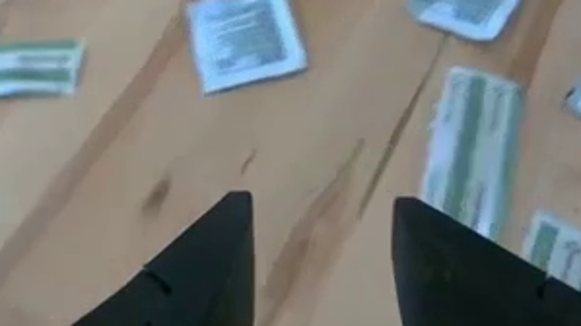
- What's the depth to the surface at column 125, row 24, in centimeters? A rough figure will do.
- About 33 centimeters.
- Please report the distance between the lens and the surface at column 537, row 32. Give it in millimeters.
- About 307 millimeters.
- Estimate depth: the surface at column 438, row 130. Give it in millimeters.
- About 283 millimeters.
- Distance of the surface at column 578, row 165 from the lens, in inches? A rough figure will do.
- About 11 inches.
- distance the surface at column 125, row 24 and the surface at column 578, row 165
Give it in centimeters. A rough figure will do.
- About 23 centimeters.
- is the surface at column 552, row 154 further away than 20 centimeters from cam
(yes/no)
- Yes.
